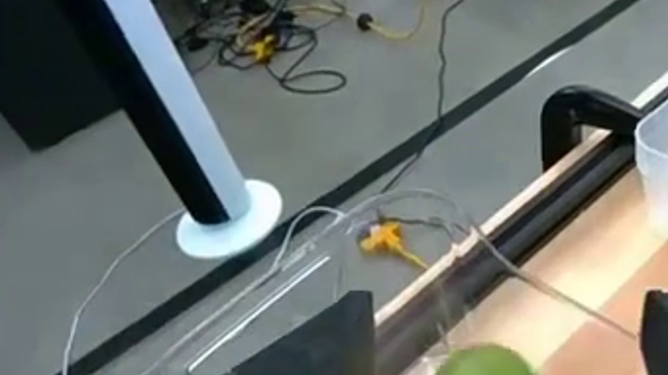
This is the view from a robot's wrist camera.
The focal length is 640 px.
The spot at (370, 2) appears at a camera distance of 2.63 m.
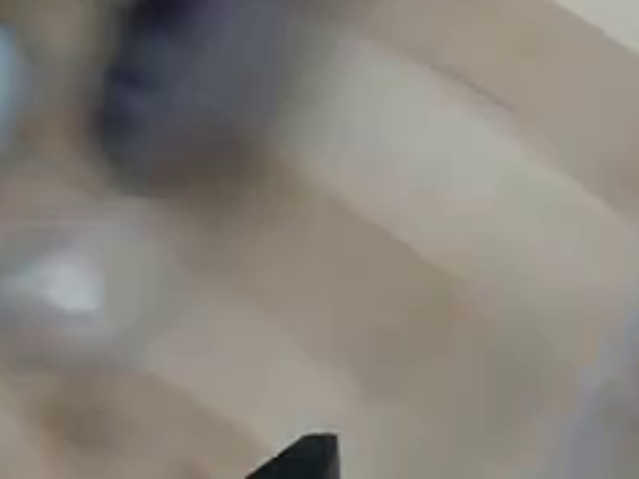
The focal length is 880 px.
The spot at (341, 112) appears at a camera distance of 0.28 m.
